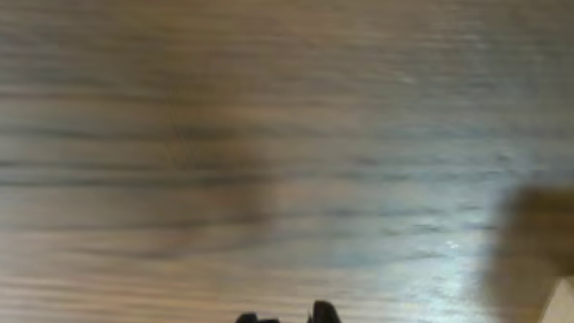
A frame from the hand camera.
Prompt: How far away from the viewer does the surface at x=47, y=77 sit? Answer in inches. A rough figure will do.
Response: 4 in

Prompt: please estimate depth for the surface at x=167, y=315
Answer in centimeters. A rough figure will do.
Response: 12 cm

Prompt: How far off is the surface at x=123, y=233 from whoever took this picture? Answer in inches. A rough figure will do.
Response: 4 in

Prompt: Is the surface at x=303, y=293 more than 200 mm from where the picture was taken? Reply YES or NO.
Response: NO

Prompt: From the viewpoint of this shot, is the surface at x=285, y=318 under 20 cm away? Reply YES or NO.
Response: YES

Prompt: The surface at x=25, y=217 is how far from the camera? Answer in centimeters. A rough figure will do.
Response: 10 cm

